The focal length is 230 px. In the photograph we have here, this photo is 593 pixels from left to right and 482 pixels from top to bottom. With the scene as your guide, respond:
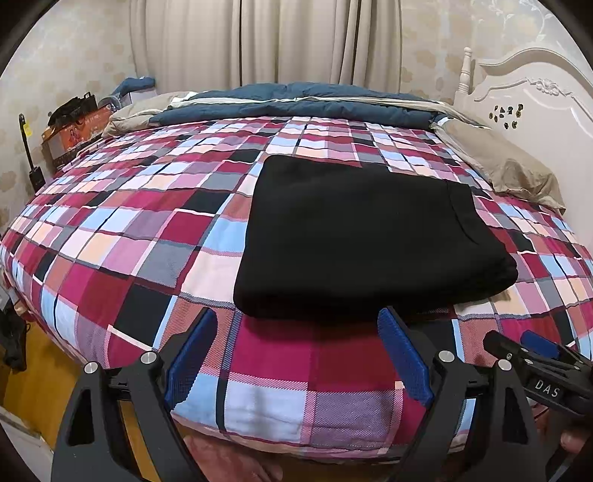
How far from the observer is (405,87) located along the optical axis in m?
1.26

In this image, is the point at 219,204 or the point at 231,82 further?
the point at 231,82

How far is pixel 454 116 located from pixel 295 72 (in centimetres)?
112.2

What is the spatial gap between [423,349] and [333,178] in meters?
0.22

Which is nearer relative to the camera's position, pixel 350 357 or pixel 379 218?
pixel 350 357

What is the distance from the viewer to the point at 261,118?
30.00 inches

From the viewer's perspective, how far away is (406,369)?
7.4 cm

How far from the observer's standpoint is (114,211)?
29.8cm

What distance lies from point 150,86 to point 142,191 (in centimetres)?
188.8

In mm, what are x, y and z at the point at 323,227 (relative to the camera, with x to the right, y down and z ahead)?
(23, -11, 195)

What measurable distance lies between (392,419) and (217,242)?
0.24 meters

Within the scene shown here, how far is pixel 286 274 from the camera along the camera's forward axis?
159mm

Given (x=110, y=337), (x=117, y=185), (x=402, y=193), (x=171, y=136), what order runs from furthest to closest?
(x=171, y=136) > (x=117, y=185) > (x=402, y=193) > (x=110, y=337)

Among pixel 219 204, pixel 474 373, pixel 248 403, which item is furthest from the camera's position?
pixel 219 204

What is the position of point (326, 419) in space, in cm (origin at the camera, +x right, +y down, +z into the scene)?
(2.2, 12.8, 12.9)

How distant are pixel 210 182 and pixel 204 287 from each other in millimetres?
218

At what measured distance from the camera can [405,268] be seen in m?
0.17

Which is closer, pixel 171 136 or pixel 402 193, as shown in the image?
pixel 402 193

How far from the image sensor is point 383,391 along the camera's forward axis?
0.14 metres

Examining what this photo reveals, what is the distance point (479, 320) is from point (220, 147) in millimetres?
590

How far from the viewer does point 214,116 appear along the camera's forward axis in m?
0.78

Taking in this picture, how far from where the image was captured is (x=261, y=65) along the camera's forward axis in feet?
4.21

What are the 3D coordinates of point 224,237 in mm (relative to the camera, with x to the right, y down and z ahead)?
(-82, -4, 257)
